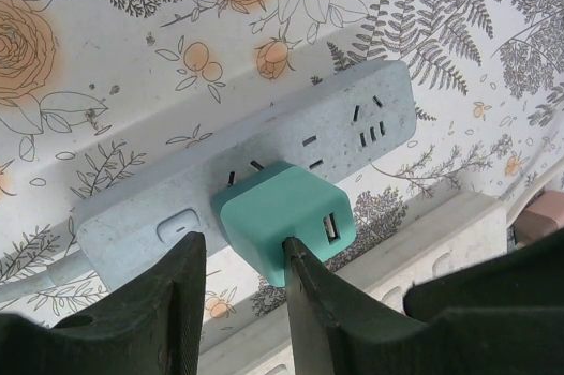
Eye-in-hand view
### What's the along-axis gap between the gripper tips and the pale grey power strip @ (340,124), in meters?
Something like 0.070 m.

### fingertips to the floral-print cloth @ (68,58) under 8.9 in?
yes

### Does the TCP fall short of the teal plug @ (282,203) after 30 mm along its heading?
no

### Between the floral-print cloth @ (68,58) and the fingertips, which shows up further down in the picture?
In the picture, the fingertips appear further down.

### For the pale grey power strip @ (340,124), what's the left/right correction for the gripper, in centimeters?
For the pale grey power strip @ (340,124): 4.6 cm right.

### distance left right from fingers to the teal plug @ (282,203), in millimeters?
Roughly 15 mm right.

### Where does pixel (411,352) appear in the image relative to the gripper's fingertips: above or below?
Pixel (411,352) appears below the gripper's fingertips in the image.

